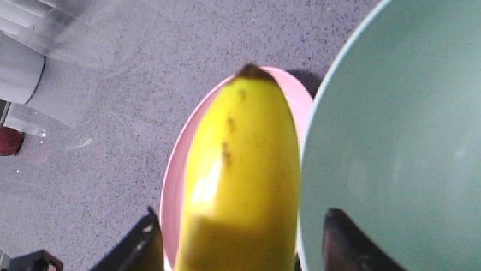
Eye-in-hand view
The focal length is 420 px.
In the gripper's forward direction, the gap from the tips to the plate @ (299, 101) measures 21 centimeters.
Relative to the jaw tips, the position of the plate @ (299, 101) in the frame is higher.
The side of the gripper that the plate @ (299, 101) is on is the right.
